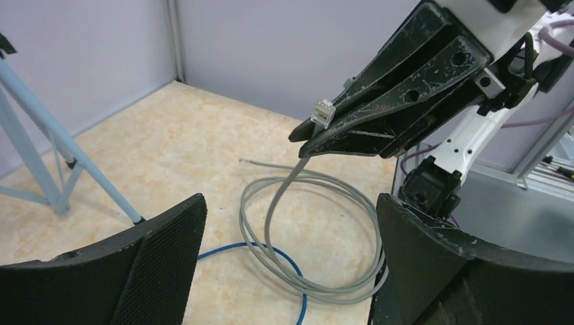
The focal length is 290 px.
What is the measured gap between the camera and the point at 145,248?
8.5 cm

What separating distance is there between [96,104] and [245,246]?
54.5cm

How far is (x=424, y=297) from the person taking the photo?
0.316ft

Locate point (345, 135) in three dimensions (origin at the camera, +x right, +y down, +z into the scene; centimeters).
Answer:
(3.7, -1.9, 20.2)

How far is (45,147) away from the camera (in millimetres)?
629

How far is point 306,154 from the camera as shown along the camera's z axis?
0.644 feet

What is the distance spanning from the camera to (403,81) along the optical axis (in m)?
0.184

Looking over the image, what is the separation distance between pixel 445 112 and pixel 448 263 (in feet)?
0.515

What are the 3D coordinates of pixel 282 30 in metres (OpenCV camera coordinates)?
(-0.024, -0.347, 0.764)

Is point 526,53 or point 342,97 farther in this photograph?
point 526,53

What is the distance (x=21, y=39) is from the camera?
0.535m

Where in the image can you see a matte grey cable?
[332, 291]

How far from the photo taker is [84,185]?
56.0cm

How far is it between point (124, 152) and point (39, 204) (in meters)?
0.180

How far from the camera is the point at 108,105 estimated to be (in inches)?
29.75

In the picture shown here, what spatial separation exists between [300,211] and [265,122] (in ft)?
1.030

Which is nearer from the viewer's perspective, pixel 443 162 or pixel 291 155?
pixel 443 162

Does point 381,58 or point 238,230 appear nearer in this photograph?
point 381,58
